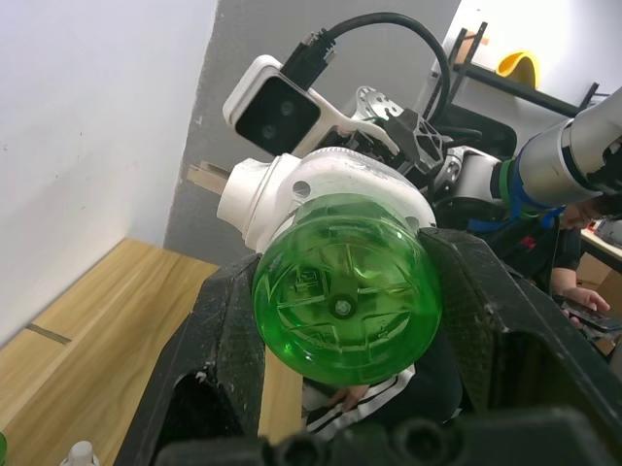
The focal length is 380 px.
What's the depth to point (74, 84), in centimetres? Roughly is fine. 34
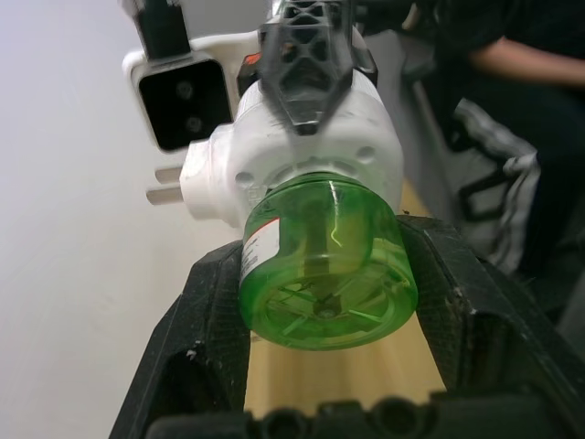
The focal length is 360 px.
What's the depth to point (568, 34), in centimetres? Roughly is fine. 83
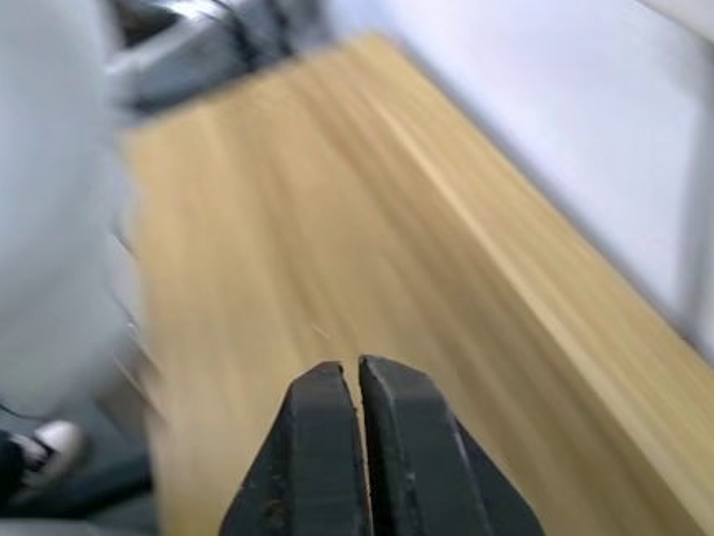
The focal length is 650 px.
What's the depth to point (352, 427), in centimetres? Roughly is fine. 8
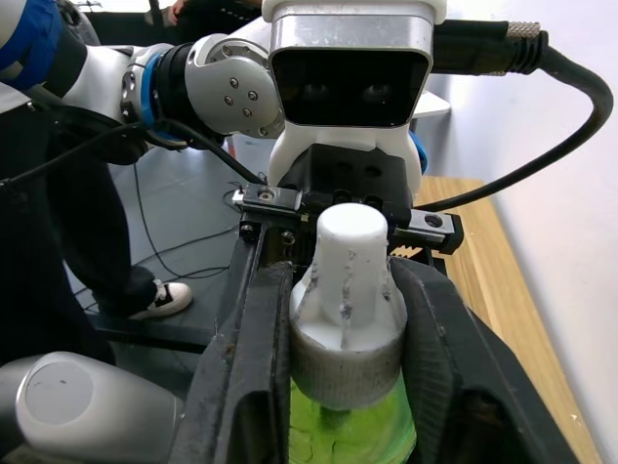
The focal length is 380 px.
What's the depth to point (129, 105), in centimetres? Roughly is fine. 26
